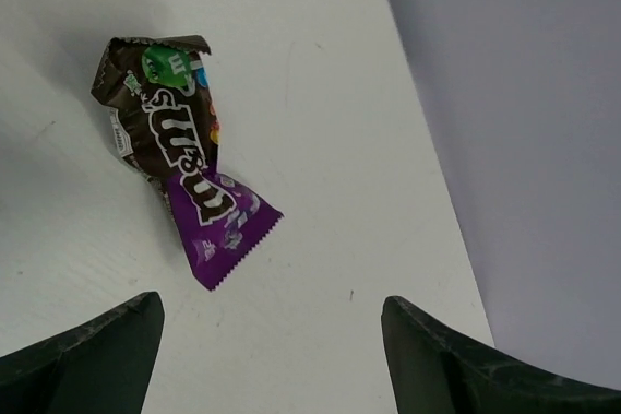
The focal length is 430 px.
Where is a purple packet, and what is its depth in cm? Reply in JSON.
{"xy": [152, 84], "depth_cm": 17.9}
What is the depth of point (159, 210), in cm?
22.6
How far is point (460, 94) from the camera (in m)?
0.362
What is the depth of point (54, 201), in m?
0.189
